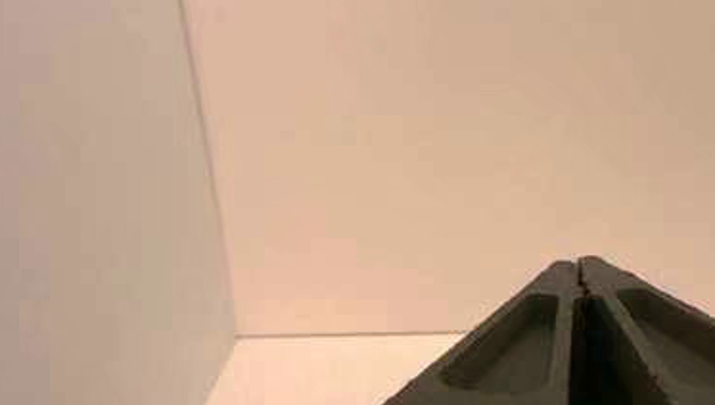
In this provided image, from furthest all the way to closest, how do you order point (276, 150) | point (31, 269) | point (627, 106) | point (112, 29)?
point (276, 150) > point (627, 106) > point (112, 29) > point (31, 269)

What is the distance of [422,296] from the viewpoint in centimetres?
76.0

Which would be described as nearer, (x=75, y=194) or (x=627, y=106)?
(x=75, y=194)

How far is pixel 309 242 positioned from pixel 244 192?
7.0 cm

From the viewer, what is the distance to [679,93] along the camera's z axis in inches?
24.69

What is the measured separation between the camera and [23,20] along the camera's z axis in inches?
19.07

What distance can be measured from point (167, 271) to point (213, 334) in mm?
109

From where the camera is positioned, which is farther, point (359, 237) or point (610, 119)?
point (359, 237)

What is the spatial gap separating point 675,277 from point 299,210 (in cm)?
33.5

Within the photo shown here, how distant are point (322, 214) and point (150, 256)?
6.18 inches

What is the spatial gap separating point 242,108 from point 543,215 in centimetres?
26.4

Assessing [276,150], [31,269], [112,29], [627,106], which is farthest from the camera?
[276,150]

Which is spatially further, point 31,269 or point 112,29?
point 112,29

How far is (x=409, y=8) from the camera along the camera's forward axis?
24.97 inches

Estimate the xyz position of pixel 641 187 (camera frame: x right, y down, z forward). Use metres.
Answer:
(0.239, -0.012, 0.672)

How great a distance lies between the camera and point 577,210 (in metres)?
0.692

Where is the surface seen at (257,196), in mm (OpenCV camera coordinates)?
(-80, -6, 737)

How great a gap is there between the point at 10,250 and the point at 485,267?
0.389m

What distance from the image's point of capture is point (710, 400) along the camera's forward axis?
8.0 cm

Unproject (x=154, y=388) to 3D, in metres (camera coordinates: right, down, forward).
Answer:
(-0.139, 0.131, 0.640)

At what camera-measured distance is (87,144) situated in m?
0.548

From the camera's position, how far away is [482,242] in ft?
2.370

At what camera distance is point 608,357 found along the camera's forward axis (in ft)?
0.352
